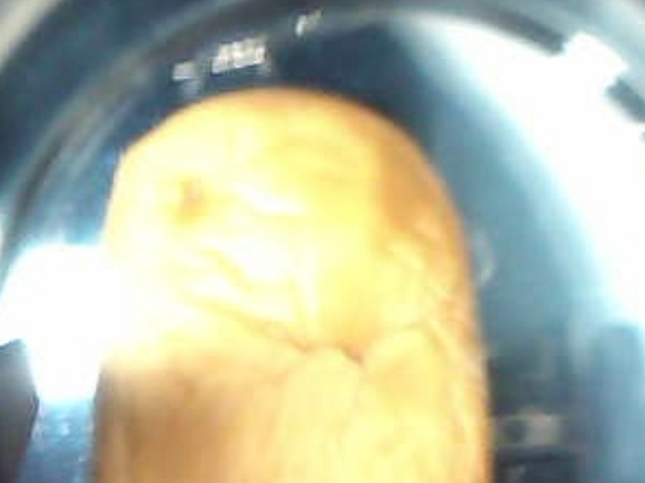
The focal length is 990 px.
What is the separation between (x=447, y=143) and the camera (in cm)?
16.1

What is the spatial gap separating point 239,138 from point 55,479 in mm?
68

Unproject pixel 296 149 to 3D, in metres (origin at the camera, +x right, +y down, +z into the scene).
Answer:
(-0.003, -0.011, 0.116)

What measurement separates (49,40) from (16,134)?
0.016 metres

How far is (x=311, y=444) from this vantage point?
10.7cm

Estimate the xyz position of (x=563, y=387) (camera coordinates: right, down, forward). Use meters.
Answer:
(0.039, 0.024, 0.164)

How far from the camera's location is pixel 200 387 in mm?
109

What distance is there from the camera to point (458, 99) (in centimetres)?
16.0

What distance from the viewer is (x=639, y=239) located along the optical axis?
0.161m

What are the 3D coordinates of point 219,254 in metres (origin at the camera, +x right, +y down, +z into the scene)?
(-0.011, 0.001, 0.112)

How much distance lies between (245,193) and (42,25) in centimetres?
4.9

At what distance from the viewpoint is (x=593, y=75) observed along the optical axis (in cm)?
15.3

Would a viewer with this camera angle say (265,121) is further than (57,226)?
No

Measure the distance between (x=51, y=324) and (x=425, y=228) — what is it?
2.79 inches

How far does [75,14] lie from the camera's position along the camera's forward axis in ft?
0.470

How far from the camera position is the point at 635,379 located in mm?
162

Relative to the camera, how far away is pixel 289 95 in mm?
122

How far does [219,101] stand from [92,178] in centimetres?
4.3

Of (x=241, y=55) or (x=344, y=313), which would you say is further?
(x=241, y=55)

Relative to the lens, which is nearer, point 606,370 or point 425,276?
point 425,276
